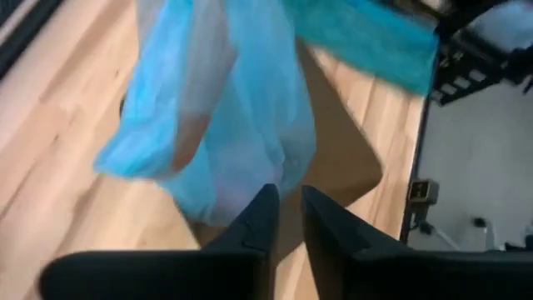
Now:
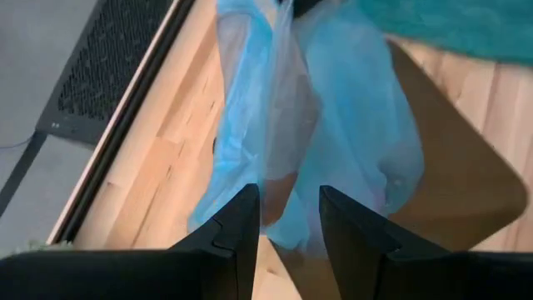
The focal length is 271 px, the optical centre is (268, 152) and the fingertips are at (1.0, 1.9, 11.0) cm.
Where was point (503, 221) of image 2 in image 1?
[366, 187]
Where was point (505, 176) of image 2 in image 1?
[368, 157]
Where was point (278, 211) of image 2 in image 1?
[186, 158]
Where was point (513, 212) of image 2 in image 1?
[373, 183]
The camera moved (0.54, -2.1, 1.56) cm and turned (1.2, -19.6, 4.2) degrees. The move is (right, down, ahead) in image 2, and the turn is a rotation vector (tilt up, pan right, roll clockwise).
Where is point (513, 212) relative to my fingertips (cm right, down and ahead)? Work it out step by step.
Same point in image 1: (373, 183)
Lens distortion: small
Corrected for the turn = (373, 183) rotated by (-1.2, 19.6, -4.2) degrees = (505, 183)
Disparity in y = 183 - 212 = -29 px
Pixels from centre = 183 - 152 = 31 px
Depth = (focal length · move down - pixels from centre · move ahead) / disparity = (271 · (-2.1) - 31 · 1.56) / (-29) = (-569.1 - 48.36) / (-29) = -617.46 / (-29) = 21.3 cm
Right of the camera ≈ 19.5 cm
Down from the camera ≈ 4.8 cm
From the fingertips = (right, down, depth) - fingertips = (19.5, 4.8, 21.3) - (1.0, 1.9, 11.0) = (18.5, 2.9, 10.3) cm
If I closed now, would that point be between the fingertips? no
